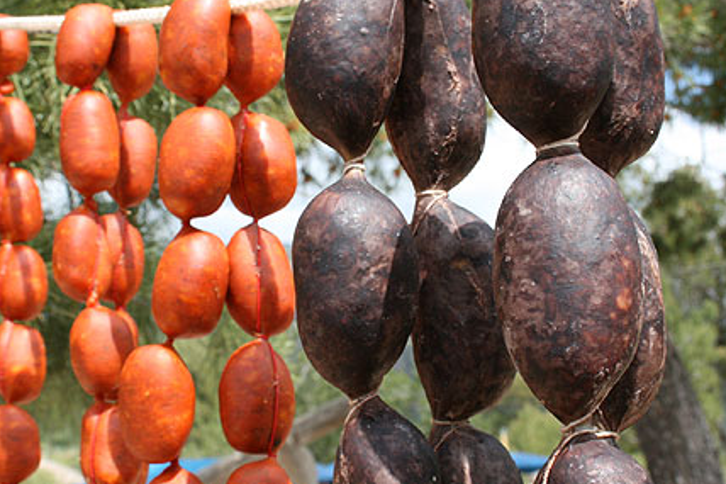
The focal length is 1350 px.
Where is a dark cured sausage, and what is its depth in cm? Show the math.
Position in the image: (569, 282)
Endpoints: (562, 150), (575, 418)
Size in the image = √((575 - 562)² + (418 - 150)²) = 268 px
Actual size ≈ 11.3 cm
Distance = focal length × actual size / size in the image = 1350 × 11.3 / 268 = 56.9 cm
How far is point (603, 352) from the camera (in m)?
0.558
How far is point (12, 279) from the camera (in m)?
0.880
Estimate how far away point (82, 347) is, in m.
0.804
